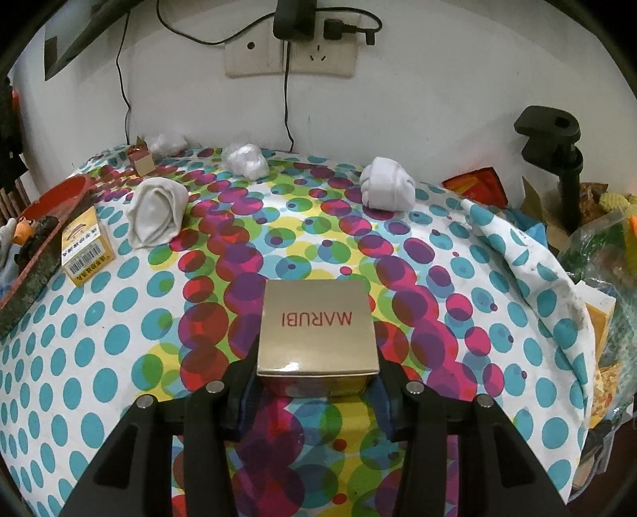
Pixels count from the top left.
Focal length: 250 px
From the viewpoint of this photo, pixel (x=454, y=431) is 2.5 in away.
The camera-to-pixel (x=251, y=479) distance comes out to 3.3 in.
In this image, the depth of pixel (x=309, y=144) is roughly 11.4 in.
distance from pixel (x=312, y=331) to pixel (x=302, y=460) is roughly 2.6 in
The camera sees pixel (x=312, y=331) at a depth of 3.8 in.
